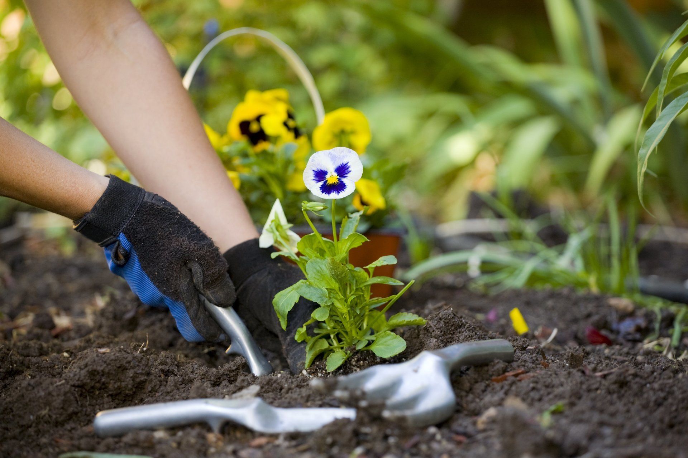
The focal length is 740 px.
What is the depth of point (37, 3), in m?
0.882
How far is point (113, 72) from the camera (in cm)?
91.5
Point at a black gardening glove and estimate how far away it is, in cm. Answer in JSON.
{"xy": [161, 255], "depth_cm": 80.3}
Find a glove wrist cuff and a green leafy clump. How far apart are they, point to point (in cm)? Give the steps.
Glove wrist cuff: pixel (111, 212), depth ≈ 78.1 cm
Green leafy clump: pixel (340, 294), depth ≈ 75.8 cm
Offset across the image ≈ 25.8 cm
Depth offset = 78.1 - 75.8 = 2.3 cm
Straight-line distance = √(offset across the image² + depth offset²) = √(25.8² + 2.3²) = 25.9 cm
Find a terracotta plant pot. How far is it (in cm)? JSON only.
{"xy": [370, 252], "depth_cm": 100.9}
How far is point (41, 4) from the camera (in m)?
0.883
